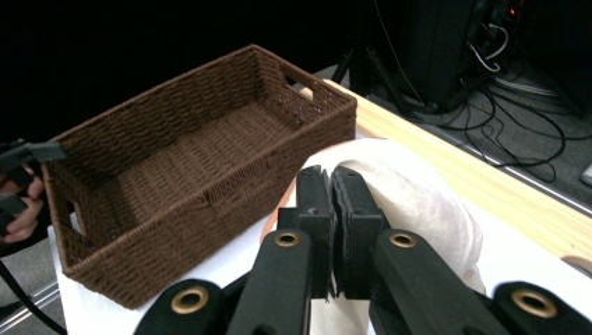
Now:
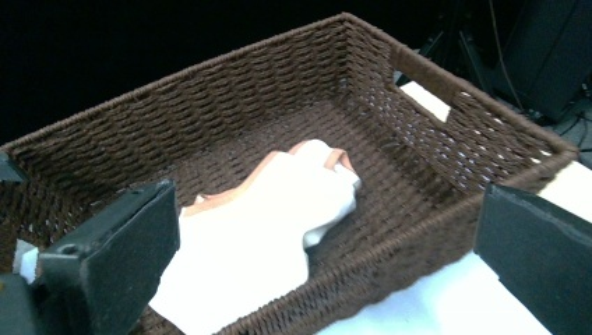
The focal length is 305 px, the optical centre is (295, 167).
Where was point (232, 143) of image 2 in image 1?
[190, 136]
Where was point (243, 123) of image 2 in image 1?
[196, 122]
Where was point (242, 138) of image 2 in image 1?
[196, 133]
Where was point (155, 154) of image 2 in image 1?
[137, 147]
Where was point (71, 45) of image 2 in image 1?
[39, 86]
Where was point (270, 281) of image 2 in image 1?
hidden
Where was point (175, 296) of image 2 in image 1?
hidden
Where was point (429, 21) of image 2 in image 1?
[342, 41]
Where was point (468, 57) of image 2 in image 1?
[376, 67]
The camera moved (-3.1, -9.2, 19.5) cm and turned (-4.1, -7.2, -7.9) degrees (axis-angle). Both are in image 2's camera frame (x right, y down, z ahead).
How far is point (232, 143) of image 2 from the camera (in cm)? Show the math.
Match in image 1: (190, 136)
Lens distortion: small
Corrected for the turn = (190, 136) rotated by (4.1, 7.2, 7.9) degrees = (237, 104)
Shift in y = 104 - 143 = -39 px
Pixels from centre = 104 - 167 = -63 px
Depth = (focal length · move down - pixels from centre · move ahead) / shift = (305 · (-9.2) - (-63) · 19.5) / (-39) = (-2806 - (-1228.5)) / (-39) = -1577.5 / (-39) = 40.4 cm
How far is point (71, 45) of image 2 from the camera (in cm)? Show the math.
Match in image 1: (39, 86)
Lens distortion: small
Corrected for the turn = (39, 86) rotated by (4.1, 7.2, 7.9) degrees = (107, 40)
Shift in x = 107 - 71 = 36 px
Pixels from centre = 107 - 295 = -188 px
Depth = (focal length · move right - pixels from centre · move ahead) / shift = (305 · (-3.1) - (-188) · 19.5) / 36 = (-945.5 - (-3666)) / 36 = 2720.5 / 36 = 75.6 cm
